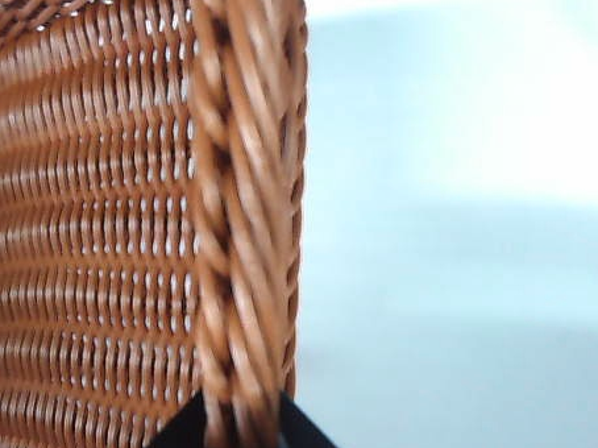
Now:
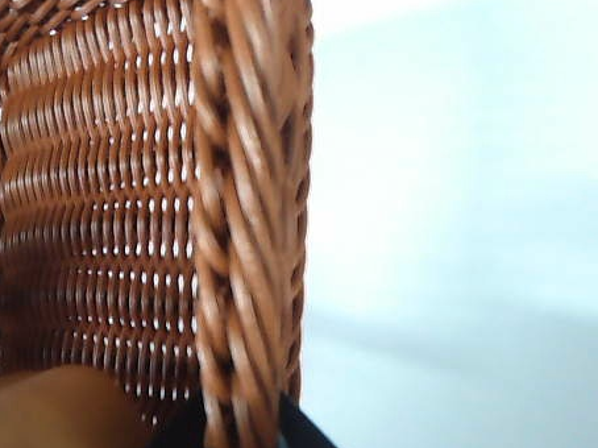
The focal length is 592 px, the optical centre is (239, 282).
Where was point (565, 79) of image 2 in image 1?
hidden
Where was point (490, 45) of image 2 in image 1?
hidden
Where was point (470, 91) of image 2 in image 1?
hidden
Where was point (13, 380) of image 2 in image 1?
moved
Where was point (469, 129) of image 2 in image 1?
hidden
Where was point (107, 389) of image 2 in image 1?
moved
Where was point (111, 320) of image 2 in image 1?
moved
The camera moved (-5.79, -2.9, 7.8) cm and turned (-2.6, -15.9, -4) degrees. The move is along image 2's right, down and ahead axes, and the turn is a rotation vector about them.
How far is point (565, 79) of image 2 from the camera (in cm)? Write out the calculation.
Match in image 1: hidden, so can't triangulate
Depth ≈ 24.6 cm
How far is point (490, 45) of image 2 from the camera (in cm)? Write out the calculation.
Match in image 1: hidden, so can't triangulate
Depth ≈ 26.8 cm
